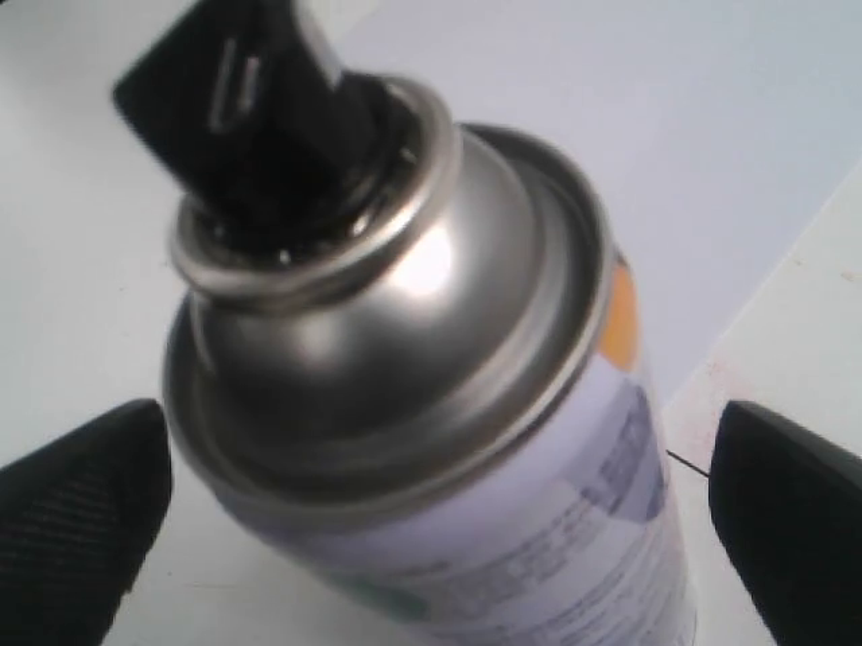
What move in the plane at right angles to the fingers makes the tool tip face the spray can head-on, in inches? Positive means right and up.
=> (-0.2, +1.6)
